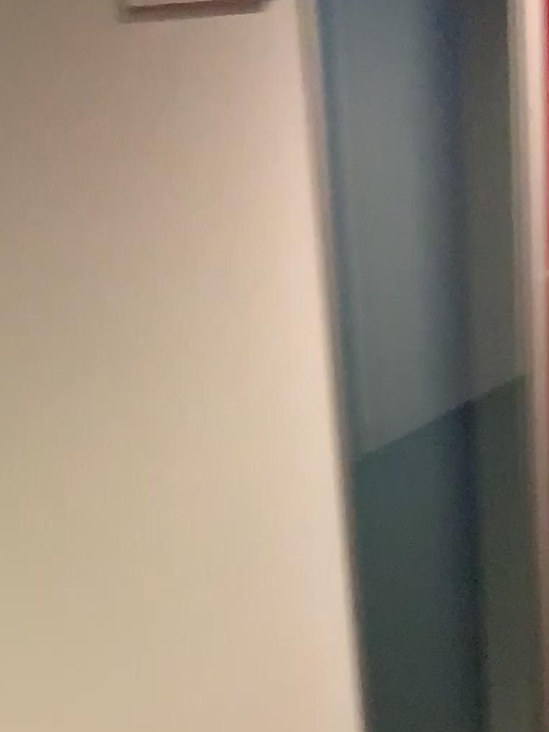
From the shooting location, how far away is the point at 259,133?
129cm

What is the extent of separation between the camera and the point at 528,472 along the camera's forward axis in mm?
1841

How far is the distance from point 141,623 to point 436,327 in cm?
79

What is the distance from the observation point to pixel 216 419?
127 centimetres

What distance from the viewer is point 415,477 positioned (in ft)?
5.94

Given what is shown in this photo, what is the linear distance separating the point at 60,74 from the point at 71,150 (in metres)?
0.07

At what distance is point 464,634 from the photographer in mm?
1913

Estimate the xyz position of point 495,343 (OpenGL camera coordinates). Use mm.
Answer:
(333, 32, -1781)

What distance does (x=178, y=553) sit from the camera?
48.7 inches

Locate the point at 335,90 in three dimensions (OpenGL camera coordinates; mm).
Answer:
(75, 350, -1510)

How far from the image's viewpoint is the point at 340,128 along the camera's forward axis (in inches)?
60.4

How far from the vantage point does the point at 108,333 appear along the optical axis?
44.7 inches

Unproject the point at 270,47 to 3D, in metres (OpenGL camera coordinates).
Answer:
(-0.01, 0.35, -1.29)

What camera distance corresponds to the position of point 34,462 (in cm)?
108
